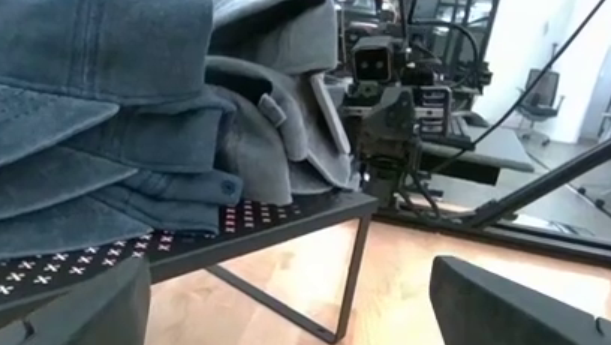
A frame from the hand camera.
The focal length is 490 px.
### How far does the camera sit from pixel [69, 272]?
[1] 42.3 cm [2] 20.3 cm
2

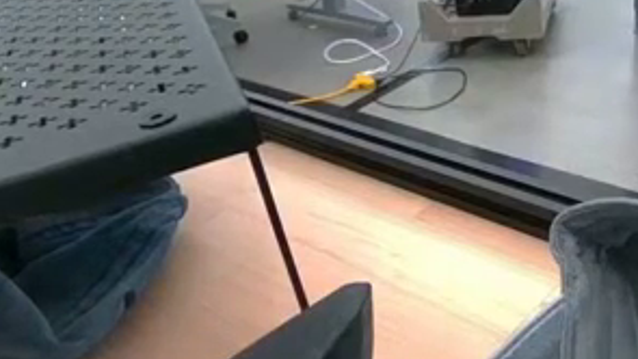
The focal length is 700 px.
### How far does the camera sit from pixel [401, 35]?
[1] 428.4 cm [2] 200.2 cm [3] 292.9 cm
3

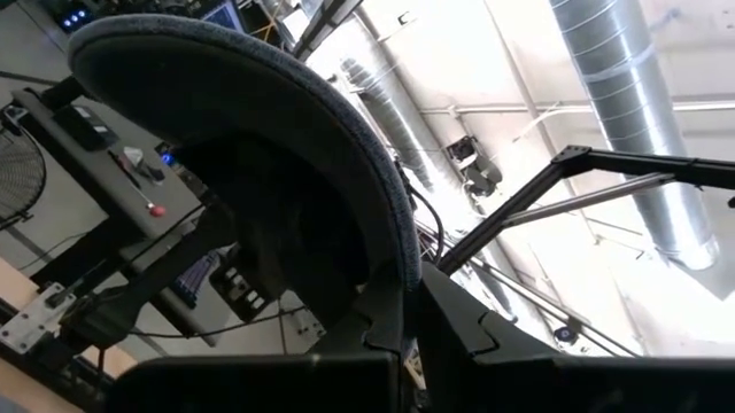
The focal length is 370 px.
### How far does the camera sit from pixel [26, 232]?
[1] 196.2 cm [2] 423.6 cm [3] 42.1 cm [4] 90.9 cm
1

